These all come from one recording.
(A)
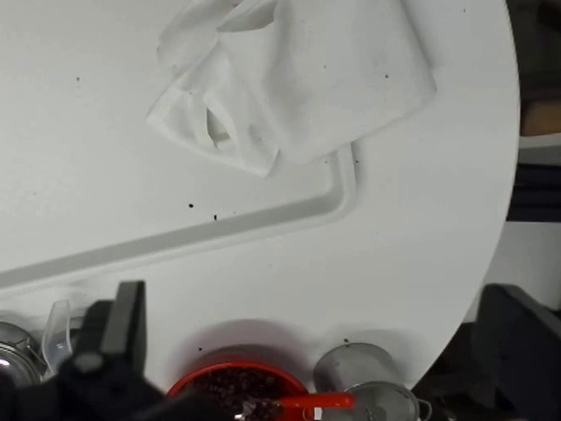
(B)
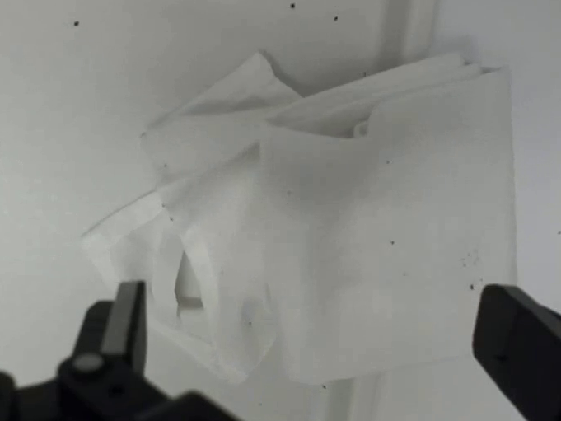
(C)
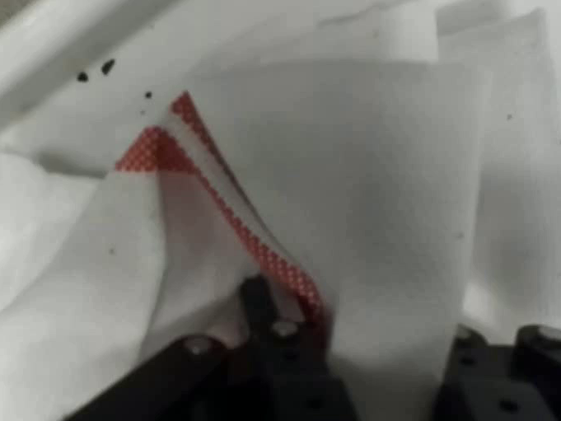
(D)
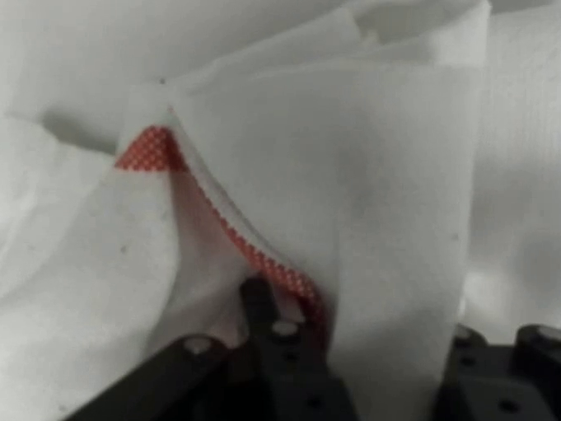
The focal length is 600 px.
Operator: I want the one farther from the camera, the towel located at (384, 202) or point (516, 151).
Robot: point (516, 151)
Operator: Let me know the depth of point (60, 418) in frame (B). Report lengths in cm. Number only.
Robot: 10.2
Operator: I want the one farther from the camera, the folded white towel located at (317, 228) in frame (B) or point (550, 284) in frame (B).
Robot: point (550, 284) in frame (B)
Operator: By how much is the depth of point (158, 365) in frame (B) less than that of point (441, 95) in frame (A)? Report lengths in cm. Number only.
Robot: 21.2
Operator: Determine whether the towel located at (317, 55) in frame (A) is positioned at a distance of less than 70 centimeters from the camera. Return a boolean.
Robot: true
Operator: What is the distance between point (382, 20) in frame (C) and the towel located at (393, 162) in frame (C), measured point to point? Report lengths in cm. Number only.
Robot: 3.9
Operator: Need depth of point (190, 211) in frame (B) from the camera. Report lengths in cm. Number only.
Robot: 28.9
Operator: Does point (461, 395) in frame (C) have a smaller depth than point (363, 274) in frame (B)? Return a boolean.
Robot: true
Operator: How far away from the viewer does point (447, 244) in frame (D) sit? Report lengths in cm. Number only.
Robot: 12.7
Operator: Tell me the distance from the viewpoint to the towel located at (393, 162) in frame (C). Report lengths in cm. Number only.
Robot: 13.0
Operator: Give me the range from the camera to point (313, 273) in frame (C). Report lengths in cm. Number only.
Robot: 14.1
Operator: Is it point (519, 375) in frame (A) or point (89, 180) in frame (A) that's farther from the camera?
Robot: point (89, 180) in frame (A)
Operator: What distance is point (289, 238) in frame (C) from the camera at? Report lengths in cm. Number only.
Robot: 14.5
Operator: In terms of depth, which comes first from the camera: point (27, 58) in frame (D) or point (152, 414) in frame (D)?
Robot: point (152, 414) in frame (D)
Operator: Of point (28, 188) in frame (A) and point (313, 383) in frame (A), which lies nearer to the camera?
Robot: point (28, 188) in frame (A)
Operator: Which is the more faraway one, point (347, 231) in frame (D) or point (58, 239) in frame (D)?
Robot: point (58, 239) in frame (D)
